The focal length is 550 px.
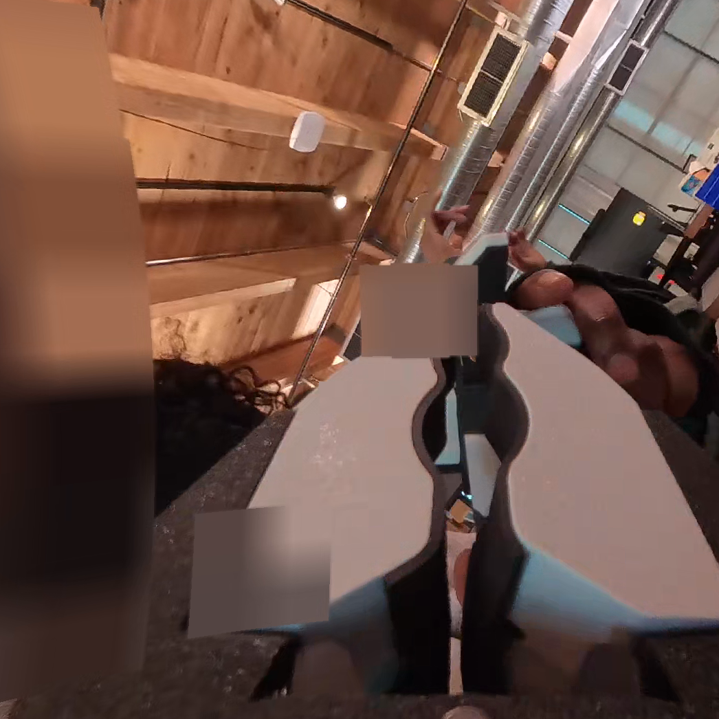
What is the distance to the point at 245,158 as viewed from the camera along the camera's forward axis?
13.016 ft

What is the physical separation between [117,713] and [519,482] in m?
0.052

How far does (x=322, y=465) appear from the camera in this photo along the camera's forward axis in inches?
3.39

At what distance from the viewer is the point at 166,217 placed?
12.546ft

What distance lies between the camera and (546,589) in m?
0.065

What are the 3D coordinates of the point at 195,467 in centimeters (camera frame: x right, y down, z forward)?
(-8.3, 5.8, 31.9)

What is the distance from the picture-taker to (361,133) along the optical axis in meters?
4.217

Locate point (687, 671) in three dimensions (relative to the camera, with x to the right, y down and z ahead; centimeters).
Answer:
(3.4, 3.3, 5.3)

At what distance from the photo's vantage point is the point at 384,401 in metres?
0.097

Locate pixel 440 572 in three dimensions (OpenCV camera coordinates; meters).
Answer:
(0.011, 0.029, 0.074)

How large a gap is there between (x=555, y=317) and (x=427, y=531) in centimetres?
13.6

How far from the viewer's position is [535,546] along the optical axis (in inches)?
2.66

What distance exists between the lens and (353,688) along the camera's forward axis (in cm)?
5.7

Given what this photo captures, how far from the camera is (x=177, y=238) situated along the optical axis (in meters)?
4.013
